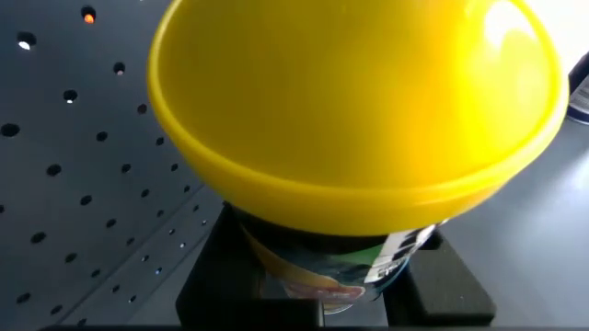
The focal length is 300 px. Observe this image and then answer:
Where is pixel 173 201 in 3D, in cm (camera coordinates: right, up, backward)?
(-9.2, -2.1, -22.1)

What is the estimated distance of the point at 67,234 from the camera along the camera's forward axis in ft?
0.539

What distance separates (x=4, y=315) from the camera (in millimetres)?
154

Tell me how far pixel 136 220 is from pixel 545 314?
0.280 meters

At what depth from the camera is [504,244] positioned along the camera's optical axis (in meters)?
0.234

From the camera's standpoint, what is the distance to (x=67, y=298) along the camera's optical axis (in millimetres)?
179

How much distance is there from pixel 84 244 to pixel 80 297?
39mm

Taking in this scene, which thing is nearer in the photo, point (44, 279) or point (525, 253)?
point (44, 279)

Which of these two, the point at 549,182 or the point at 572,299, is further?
the point at 549,182

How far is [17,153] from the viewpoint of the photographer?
131 millimetres

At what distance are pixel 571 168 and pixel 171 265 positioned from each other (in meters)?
0.366

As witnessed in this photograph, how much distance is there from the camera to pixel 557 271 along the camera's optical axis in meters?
0.218

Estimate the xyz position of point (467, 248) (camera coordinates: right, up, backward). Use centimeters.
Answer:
(13.4, -5.9, -23.4)

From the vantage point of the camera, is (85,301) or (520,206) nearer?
(85,301)

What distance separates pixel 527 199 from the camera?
25.9cm

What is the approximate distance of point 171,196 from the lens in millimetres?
218

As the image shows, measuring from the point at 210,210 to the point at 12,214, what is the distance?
134 mm

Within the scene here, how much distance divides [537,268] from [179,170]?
27.2cm

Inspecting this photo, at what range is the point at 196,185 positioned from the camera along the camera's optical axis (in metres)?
0.236

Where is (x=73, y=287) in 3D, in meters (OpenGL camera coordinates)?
(-0.135, -0.069, -0.179)

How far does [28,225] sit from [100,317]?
3.57 inches
